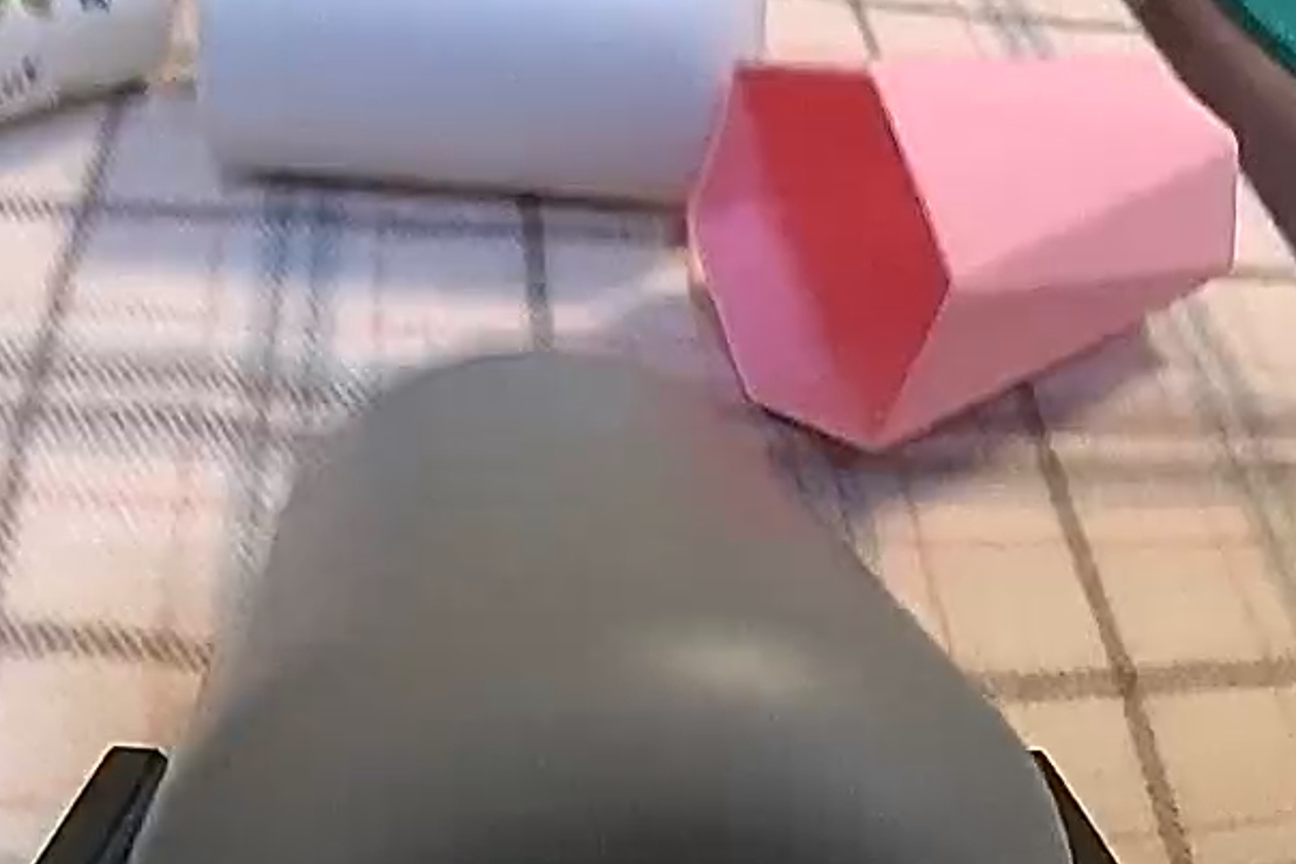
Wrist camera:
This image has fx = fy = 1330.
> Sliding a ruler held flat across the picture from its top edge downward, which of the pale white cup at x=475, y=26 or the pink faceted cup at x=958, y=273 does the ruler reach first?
the pale white cup
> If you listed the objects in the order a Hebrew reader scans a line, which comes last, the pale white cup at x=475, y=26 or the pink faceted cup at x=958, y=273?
the pale white cup
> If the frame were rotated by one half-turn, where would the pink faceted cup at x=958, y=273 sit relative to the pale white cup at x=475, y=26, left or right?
left
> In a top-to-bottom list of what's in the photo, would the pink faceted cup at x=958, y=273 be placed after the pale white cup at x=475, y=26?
yes
